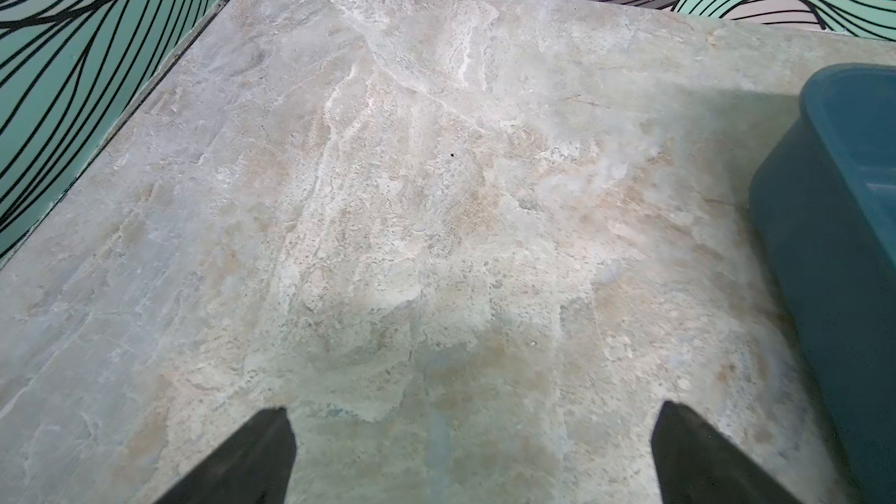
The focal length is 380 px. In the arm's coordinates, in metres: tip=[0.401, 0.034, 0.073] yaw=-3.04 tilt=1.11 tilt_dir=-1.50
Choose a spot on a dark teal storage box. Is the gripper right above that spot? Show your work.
Dark teal storage box: pixel (887, 187)
Where the gripper would land: (463, 452)
Offset right in the image: about 0.256 m
Offset up in the image: about 0.129 m
Image right, in the arm's axes = (cos(yaw), sin(yaw)) = (cos(-3.04), sin(-3.04)) = (-0.995, -0.101)
Image up, in the arm's axes = (-sin(yaw), cos(yaw)) = (0.101, -0.995)
Move = offset right * image right + offset up * image up = 0.256 * (-0.995, -0.101) + 0.129 * (0.101, -0.995) = (-0.242, -0.154) m
Target = tip + move = (0.401, 0.034) + (-0.242, -0.154) = (0.159, -0.120) m
Length of the move = sqrt((-0.242)^2 + (-0.154)^2) = 0.287 m
Lined up (within 0.02 m)? 0.287 >= 0.02, so no
